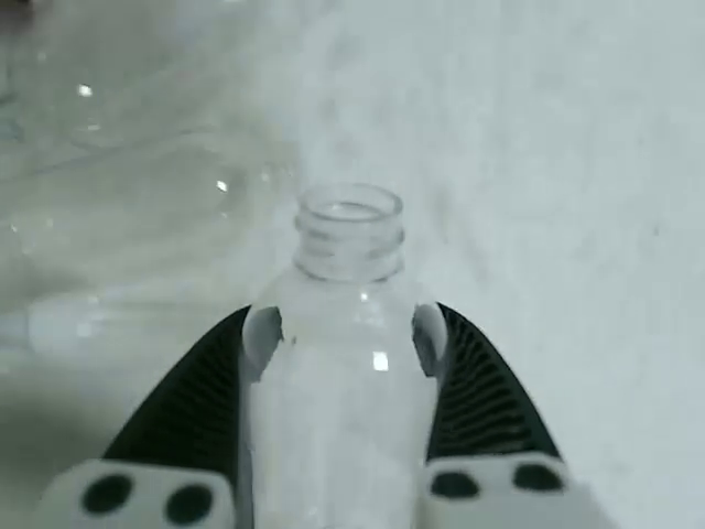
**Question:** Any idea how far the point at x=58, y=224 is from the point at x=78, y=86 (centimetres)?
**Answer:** 5.1

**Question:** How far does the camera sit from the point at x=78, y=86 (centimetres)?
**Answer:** 17.8

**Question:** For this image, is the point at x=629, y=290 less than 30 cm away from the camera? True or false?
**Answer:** True

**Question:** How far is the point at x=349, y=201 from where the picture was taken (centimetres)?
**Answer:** 19.6

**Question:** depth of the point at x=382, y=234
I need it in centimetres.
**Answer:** 19.9

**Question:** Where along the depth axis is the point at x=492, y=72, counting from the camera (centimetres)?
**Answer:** 18.8

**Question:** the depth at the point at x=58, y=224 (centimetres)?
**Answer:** 18.9

